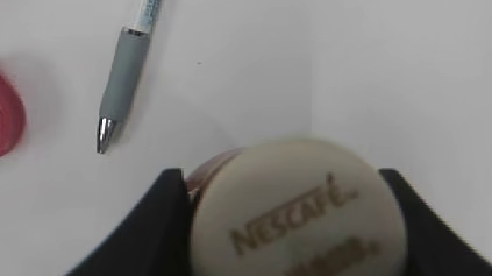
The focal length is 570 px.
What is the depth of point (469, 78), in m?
0.263
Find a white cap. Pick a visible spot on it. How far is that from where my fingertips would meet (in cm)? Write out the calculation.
Where the fingertips would meet: pixel (275, 185), depth ≈ 12.1 cm
White cap: pixel (298, 249), depth ≈ 8.2 cm
Forward = object depth - fingertip depth = 8.2 - 12.1 = -3.9 cm
Right of the fingertips ≈ 0.4 cm
Down from the fingertips ≈ 0.1 cm
Straight-line distance = sqrt(forward^2 + right^2 + down^2) = sqrt((-3.9)^2 + 0.4^2 + 0.1^2) = 3.9 cm
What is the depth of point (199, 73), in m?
0.258
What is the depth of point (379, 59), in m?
0.261
